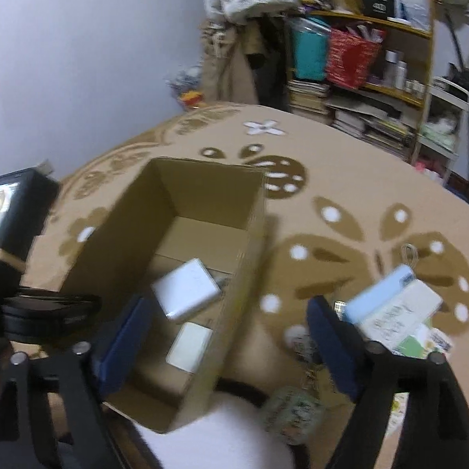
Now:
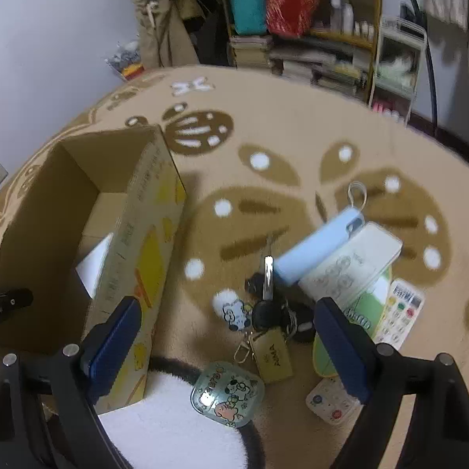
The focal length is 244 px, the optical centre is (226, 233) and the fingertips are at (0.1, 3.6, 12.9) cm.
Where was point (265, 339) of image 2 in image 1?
[326, 370]
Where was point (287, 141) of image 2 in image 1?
[355, 198]
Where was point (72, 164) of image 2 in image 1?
[159, 184]
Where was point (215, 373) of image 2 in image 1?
[287, 395]
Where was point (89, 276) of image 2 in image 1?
[168, 297]
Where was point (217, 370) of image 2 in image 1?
[289, 393]
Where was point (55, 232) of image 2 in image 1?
[134, 246]
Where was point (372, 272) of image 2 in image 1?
[417, 320]
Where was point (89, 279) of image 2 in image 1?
[167, 299]
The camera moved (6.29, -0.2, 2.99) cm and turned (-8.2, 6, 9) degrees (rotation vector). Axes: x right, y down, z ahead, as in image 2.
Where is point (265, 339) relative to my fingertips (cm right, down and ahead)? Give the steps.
In image 1: (326, 370)
Lens distortion: too large to triangulate
Depth by eye ≈ 19.8 cm
Right of the camera ≈ 3.4 cm
Down from the camera ≈ 9.3 cm
From the fingertips = (right, down, depth) - fingertips = (3.4, 9.3, 19.8) - (0.1, 3.6, 12.9) = (3.3, 5.7, 6.9) cm
If I closed now, would that point be between the fingertips? no
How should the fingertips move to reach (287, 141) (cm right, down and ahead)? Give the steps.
In image 1: (355, 198)
Lens distortion: too large to triangulate
Depth by eye ≈ 31.4 cm
Right of the camera ≈ 8.4 cm
Down from the camera ≈ -12.9 cm
From the fingertips = (right, down, depth) - fingertips = (8.4, -12.9, 31.4) - (0.1, 3.6, 12.9) = (8.3, -16.5, 18.5) cm
If I closed now, would that point be between the fingertips? no
